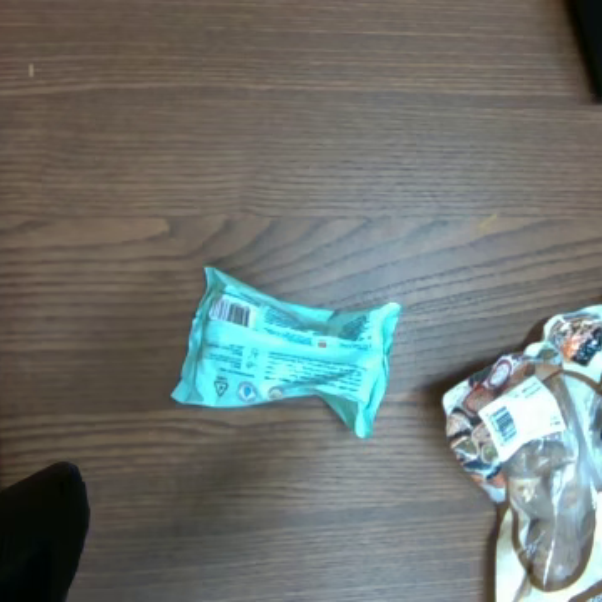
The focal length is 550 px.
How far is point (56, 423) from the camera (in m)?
0.332
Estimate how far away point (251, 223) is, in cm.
36.0
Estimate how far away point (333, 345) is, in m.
0.327
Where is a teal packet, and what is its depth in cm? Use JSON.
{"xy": [275, 350], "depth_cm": 32.6}
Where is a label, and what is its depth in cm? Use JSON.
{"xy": [520, 417], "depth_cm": 35.1}
